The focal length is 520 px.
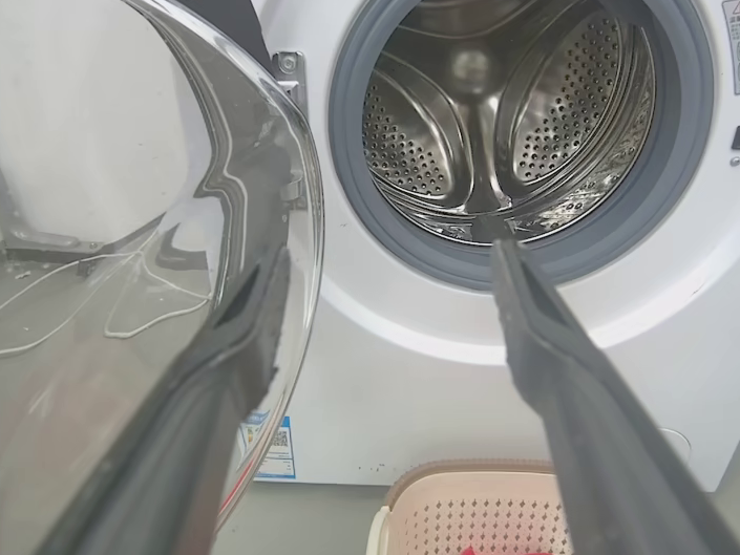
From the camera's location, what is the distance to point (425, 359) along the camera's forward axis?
56.4cm

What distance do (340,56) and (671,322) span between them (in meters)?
0.418

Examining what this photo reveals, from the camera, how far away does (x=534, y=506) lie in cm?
57.0

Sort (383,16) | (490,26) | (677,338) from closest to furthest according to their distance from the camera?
(383,16), (677,338), (490,26)

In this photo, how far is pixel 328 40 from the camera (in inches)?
16.73

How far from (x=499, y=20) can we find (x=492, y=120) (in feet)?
0.484

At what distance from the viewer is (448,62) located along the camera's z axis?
77.0 cm

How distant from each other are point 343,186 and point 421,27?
1.271 ft

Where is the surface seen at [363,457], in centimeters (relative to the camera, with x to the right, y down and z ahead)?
(-0.7, 21.8, 65.1)

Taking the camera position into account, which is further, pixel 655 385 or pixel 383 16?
pixel 655 385

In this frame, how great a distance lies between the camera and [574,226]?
1.716ft

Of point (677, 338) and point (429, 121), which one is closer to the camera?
point (677, 338)

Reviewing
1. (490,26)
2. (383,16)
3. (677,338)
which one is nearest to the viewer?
(383,16)

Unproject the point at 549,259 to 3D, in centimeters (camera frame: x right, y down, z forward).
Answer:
(18.2, -1.8, 51.5)

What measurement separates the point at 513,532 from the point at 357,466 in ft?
0.641

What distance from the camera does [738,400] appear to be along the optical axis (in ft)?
1.848

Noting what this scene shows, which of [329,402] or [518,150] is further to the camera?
[518,150]

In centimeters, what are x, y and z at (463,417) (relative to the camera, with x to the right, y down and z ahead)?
(10.7, 15.9, 60.3)

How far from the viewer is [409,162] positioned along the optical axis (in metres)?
0.786

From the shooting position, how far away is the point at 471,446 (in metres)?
0.627

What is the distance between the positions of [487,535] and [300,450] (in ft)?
0.772

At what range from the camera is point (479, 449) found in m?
0.628

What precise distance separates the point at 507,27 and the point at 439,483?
1.981 ft
